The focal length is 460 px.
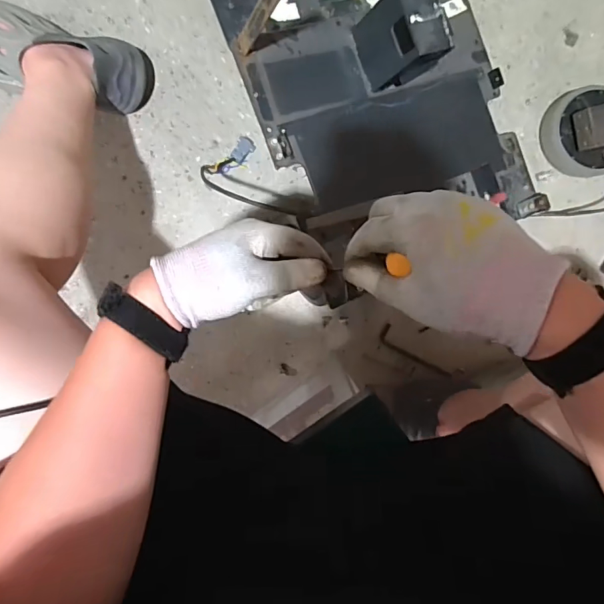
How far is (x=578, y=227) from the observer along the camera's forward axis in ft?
2.67

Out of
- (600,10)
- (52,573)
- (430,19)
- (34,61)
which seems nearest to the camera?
(52,573)

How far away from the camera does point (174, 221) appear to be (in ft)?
2.46

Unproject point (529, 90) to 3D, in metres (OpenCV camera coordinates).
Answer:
(0.387, -0.367, 0.749)

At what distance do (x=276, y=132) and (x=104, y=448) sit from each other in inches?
16.83

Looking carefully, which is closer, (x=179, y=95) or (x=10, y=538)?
(x=10, y=538)

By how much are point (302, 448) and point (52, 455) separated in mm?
281

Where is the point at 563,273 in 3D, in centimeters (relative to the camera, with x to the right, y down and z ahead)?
(15.6, -2.0, 27.7)

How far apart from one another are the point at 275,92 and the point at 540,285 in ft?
1.45

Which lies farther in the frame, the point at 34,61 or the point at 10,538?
the point at 34,61

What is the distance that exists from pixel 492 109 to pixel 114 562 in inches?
31.04

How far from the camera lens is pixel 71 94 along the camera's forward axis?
23.02 inches

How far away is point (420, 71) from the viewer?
660mm

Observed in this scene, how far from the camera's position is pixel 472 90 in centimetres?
69.4

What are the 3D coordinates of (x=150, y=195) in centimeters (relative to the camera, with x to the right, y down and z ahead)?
(-25.7, -18.5, 75.0)

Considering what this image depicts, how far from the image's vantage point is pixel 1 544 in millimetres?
275

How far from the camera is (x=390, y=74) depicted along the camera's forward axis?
0.59 meters

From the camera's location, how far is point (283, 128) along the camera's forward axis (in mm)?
580

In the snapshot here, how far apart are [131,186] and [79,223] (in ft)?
0.83

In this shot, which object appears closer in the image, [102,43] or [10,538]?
[10,538]

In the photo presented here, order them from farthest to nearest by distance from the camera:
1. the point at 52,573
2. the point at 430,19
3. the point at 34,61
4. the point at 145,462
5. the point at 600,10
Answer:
the point at 600,10, the point at 34,61, the point at 430,19, the point at 145,462, the point at 52,573

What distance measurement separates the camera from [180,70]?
2.364 ft

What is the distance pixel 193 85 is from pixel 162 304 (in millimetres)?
549
